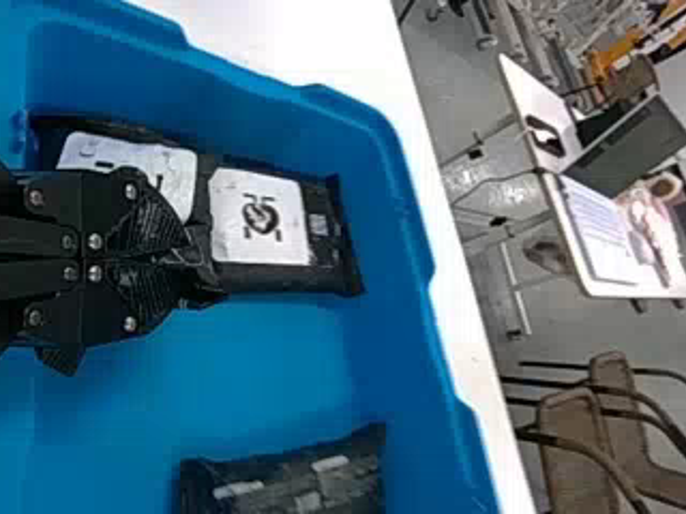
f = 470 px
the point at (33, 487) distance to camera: 176 millimetres
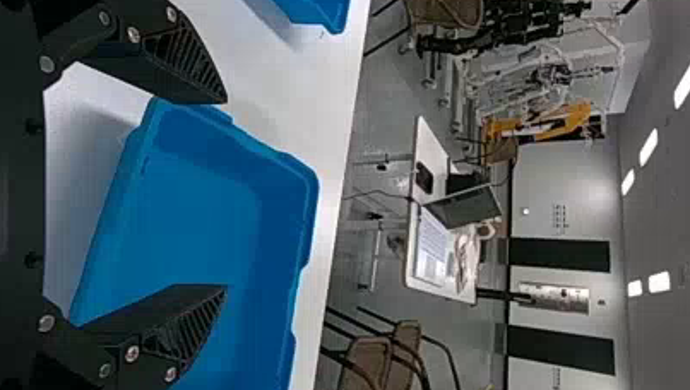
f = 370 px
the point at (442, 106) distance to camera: 4120 millimetres
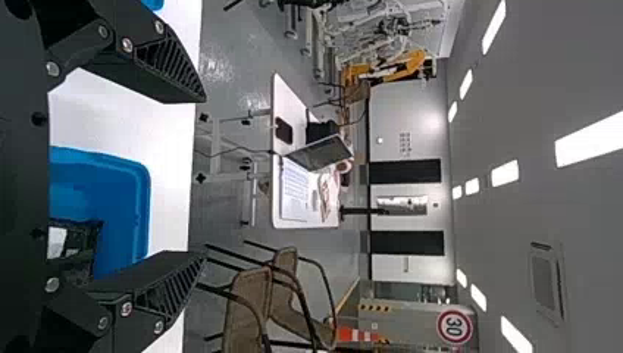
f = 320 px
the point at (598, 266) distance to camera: 2401 millimetres
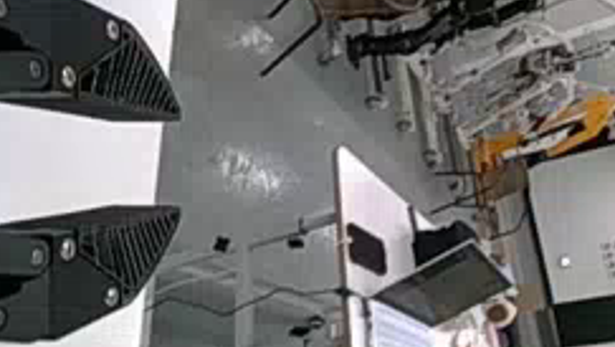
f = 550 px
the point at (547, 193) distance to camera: 7284 millimetres
